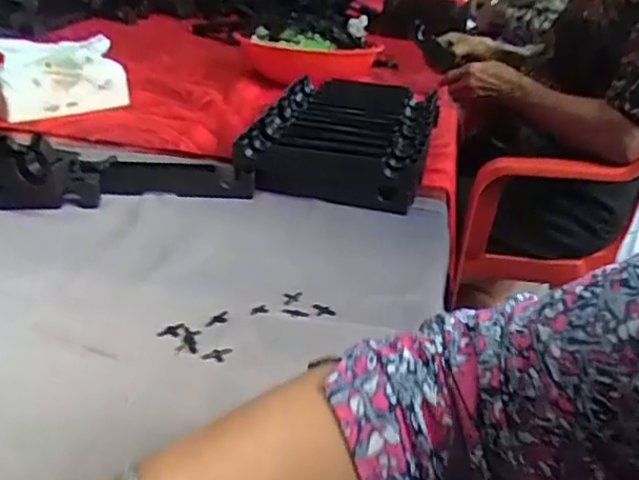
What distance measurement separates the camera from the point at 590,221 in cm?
101.3

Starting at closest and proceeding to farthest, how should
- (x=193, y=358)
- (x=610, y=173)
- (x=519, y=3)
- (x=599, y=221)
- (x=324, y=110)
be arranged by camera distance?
(x=193, y=358) < (x=324, y=110) < (x=610, y=173) < (x=599, y=221) < (x=519, y=3)

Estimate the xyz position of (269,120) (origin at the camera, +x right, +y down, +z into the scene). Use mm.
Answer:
(-57, -137, 752)

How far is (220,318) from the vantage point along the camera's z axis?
51.2 centimetres

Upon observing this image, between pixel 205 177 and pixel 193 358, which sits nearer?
pixel 193 358

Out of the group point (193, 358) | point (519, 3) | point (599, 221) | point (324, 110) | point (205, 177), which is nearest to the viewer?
point (193, 358)

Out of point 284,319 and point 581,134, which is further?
point 581,134

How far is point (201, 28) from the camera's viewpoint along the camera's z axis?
140.2 cm

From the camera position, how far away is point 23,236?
0.62 meters

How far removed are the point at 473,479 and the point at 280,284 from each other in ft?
0.97

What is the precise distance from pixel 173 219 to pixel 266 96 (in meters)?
0.39

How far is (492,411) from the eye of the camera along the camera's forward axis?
0.902ft

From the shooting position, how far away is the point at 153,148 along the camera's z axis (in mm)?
810

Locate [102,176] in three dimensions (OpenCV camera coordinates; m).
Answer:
(-0.222, -0.065, 0.680)

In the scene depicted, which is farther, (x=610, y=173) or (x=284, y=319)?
(x=610, y=173)

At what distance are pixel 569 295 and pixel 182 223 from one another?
0.46 metres

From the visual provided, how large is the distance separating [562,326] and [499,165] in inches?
27.49

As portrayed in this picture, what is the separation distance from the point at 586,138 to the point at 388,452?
785 millimetres

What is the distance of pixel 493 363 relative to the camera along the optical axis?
27.8 centimetres

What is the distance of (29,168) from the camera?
0.63 metres

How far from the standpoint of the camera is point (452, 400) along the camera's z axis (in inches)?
11.23

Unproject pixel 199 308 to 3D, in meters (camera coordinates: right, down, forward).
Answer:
(-0.098, 0.056, 0.536)

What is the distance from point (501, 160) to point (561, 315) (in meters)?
0.69
